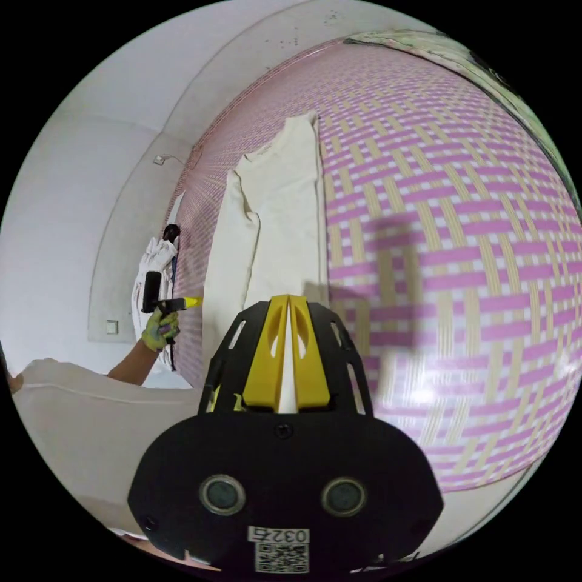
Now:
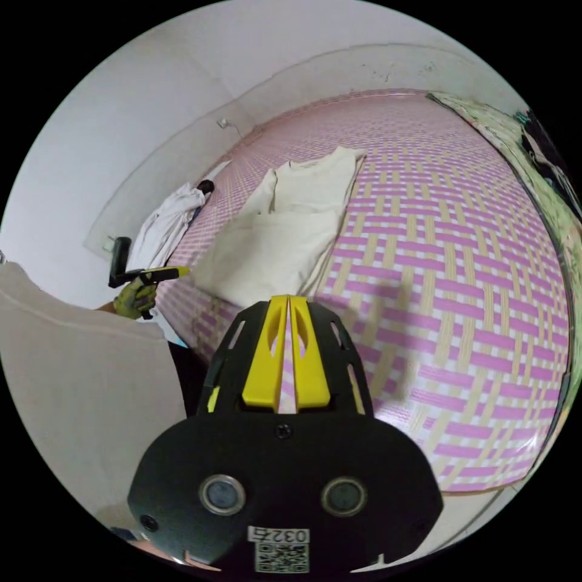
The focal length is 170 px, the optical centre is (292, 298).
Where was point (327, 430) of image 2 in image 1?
on the gripper
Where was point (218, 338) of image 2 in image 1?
hidden
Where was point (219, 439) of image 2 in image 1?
on the gripper
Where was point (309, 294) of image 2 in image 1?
hidden
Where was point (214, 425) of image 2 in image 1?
on the gripper
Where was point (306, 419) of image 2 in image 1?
on the gripper
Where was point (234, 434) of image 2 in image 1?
on the gripper
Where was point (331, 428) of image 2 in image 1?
on the gripper
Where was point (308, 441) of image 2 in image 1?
on the gripper
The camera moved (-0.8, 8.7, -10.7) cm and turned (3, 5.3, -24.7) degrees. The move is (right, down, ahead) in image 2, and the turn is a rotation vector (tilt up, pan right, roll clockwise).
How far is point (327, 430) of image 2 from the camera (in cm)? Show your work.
Same point in image 1: it moves with the camera, so can't triangulate
Depth ≈ 4.4 cm
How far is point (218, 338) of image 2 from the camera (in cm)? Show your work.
Same point in image 1: hidden, so can't triangulate
Depth ≈ 36.3 cm
